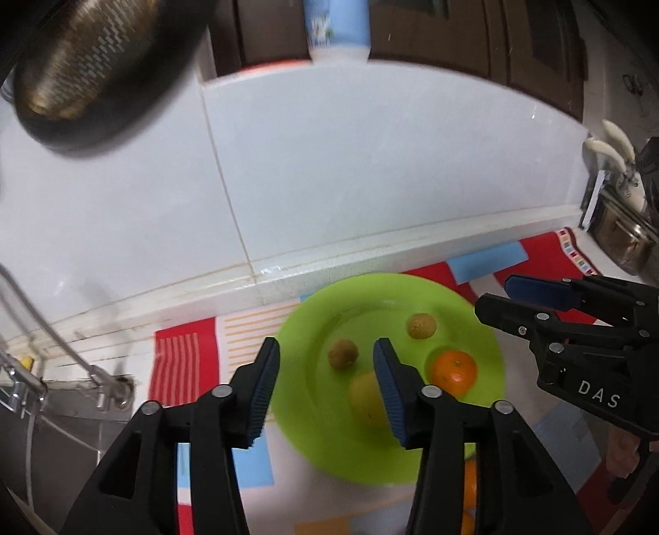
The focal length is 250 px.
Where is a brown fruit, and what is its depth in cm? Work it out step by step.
Pixel: (342, 355)
Edges: (330, 365), (353, 342)
Span in pixels = sqrt((353 - 330)**2 + (365 - 342)**2) = 33 px
Physical span ~ 2.9 cm
Distance = focal length * physical span / span in pixels = 250 * 2.9 / 33 = 22.0 cm
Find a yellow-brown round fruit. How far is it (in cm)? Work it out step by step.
Pixel: (422, 326)
Edges: (421, 313), (421, 339)
Span in pixels = 339 - 313 = 26 px
Physical span ~ 2.5 cm
Distance = focal length * physical span / span in pixels = 250 * 2.5 / 26 = 24.0 cm
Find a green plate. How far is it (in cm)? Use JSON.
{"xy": [365, 309], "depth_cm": 26.6}
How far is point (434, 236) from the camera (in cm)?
29.4
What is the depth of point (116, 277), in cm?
22.3
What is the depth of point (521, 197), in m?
0.296
